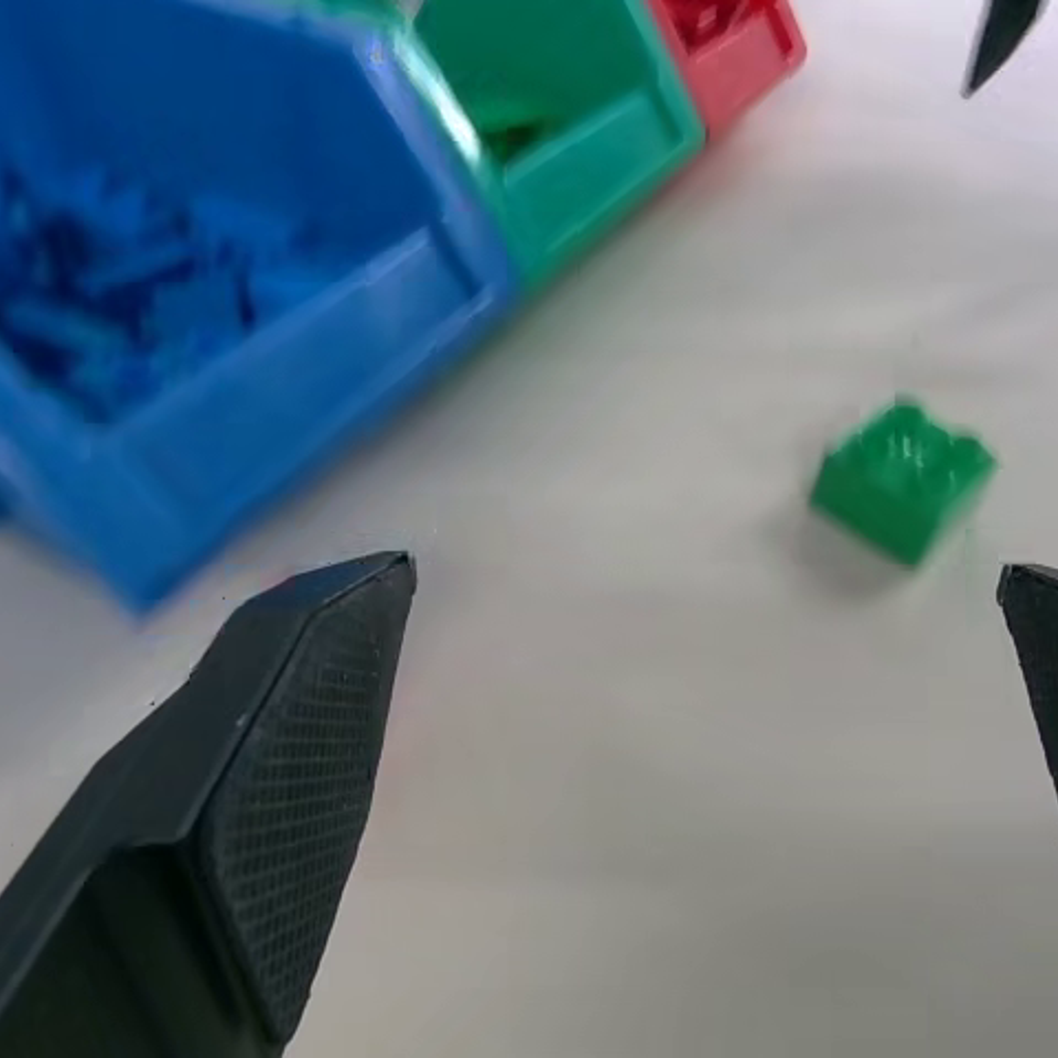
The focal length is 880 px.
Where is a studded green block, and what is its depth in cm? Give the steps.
Position in the image: (900, 479)
Endpoints: (842, 440), (962, 514)
Size in the image = sqrt((962 - 842)^2 + (514 - 440)^2) = 141 px
True size ≈ 3.2 cm
Distance = focal length * true size / size in the image = 880 * 3.2 / 141 = 20.0 cm
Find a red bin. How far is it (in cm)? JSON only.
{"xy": [732, 49], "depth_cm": 30.9}
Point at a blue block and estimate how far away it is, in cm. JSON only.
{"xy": [247, 430], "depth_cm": 15.7}
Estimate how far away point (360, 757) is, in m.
0.083
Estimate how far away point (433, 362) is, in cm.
19.2
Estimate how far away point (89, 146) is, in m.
0.239
